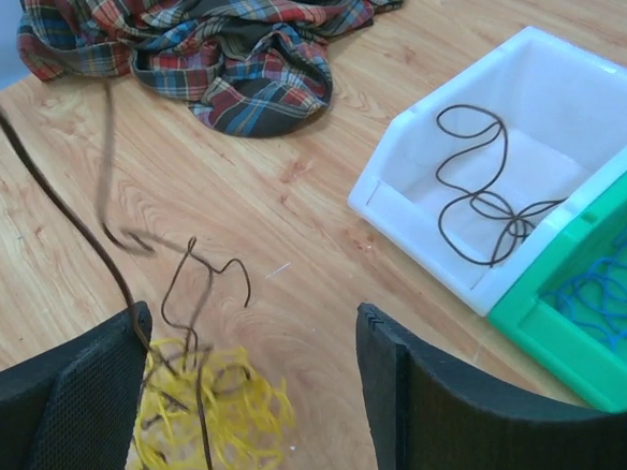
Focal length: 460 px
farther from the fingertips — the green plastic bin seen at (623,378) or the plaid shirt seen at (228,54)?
plaid shirt
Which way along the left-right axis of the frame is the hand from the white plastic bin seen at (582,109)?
left
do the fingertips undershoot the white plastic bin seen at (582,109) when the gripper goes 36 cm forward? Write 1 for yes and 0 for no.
0
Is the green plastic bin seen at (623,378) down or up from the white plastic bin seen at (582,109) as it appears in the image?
down
